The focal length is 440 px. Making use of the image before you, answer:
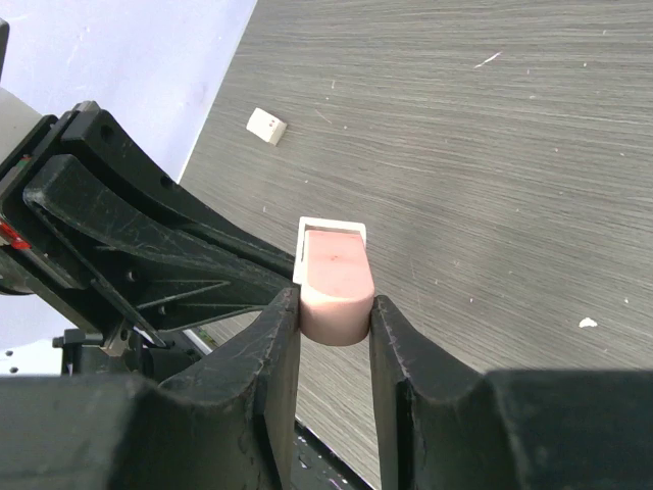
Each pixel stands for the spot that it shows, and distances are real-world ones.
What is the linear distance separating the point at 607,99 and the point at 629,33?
2.08 inches

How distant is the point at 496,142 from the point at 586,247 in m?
0.115

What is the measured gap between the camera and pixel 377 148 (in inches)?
17.46

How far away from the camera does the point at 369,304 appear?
12.6 centimetres

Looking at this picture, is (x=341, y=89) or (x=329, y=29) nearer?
(x=341, y=89)

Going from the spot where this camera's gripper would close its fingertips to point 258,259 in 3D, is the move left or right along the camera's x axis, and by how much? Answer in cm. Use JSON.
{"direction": "left", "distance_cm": 3.5}

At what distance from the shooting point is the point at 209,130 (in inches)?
26.32

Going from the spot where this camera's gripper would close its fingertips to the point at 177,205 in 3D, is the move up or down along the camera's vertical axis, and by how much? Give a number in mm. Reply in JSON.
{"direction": "up", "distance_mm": 38}

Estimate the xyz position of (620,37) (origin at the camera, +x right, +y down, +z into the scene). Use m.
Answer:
(0.218, -0.154, 0.316)

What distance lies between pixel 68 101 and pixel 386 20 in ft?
1.484

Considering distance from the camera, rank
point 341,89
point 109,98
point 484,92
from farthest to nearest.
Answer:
point 109,98 → point 341,89 → point 484,92

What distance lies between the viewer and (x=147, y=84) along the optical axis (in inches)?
27.02

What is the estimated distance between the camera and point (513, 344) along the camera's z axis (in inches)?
12.23

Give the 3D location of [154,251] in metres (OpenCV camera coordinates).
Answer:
(-0.071, 0.003, 0.186)

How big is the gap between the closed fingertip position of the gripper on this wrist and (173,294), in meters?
0.099

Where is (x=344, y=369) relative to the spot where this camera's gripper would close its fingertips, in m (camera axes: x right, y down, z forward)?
(0.013, 0.093, 0.252)

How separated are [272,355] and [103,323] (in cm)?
15.6

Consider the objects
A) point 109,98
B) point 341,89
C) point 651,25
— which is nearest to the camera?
point 651,25

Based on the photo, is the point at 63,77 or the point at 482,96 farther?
the point at 63,77

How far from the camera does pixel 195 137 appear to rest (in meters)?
0.700

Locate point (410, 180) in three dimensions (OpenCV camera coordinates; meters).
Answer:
(0.078, -0.060, 0.407)

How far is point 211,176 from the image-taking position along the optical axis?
63.4 centimetres

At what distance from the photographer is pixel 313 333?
12.8 centimetres

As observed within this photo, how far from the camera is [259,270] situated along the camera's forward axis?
20.9cm

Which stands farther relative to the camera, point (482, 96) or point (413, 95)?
point (413, 95)

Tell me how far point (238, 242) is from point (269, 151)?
0.368m
